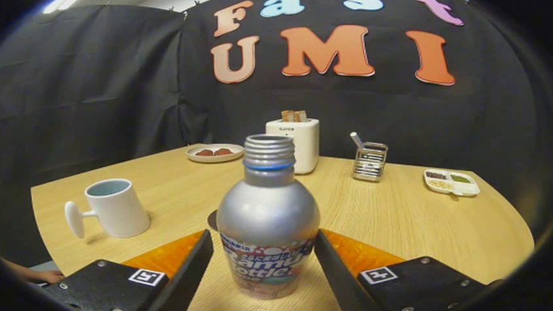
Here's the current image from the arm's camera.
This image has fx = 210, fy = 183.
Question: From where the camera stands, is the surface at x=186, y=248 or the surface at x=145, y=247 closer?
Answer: the surface at x=186, y=248

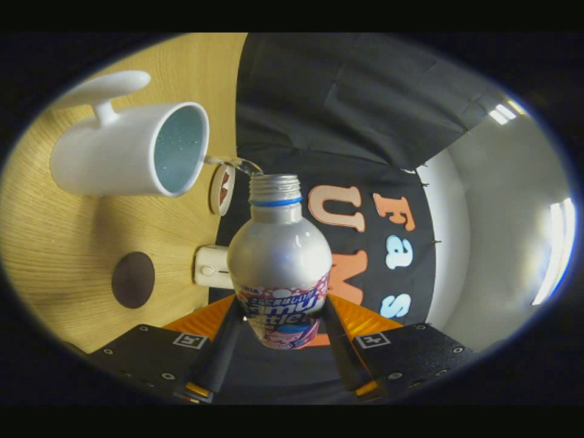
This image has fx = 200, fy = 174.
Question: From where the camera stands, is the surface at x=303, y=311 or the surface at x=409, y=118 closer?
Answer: the surface at x=303, y=311

